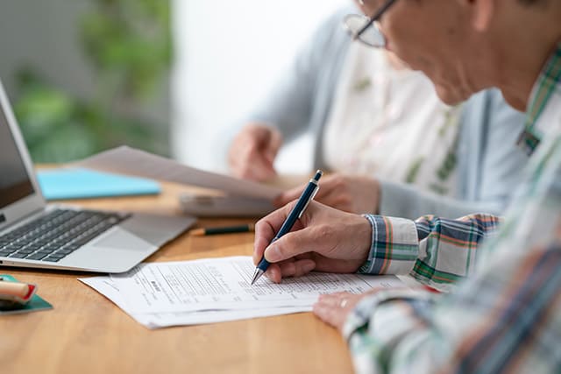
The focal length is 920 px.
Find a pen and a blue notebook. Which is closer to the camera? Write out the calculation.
Pen: at (291, 219), depth ≈ 96.5 cm
Blue notebook: at (91, 184), depth ≈ 141.8 cm
Depths: 96.5 < 141.8
Closer to the camera: pen
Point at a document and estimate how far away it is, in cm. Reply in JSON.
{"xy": [219, 291], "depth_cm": 91.6}
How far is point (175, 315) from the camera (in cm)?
85.7
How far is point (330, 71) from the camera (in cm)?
164.2
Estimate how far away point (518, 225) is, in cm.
72.8
